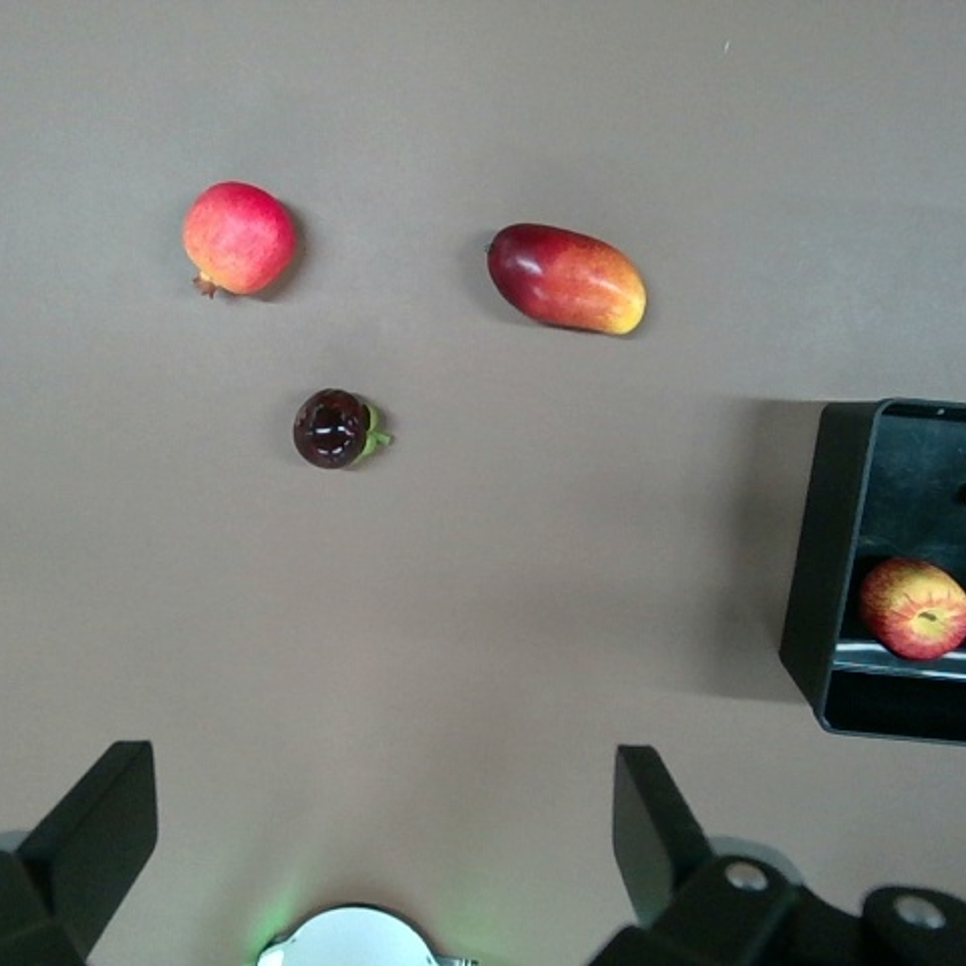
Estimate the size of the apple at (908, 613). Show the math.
True span ≈ 7.1 cm
Edge pixels: (881, 641), (949, 573)
Span in pixels = √((949 - 881)² + (641 - 573)²) = 96 px
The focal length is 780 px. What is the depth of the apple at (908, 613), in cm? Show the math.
Distance from the camera = focal length · true span / span in pixels = 780 · 7.1 / 96 = 57.7 cm
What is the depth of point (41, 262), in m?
0.630
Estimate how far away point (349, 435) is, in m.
0.591
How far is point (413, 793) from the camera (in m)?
0.695
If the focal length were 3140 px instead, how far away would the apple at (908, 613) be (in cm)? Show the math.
Distance from the camera = focal length · true span / span in pixels = 3140 · 7.1 / 96 = 232.2 cm
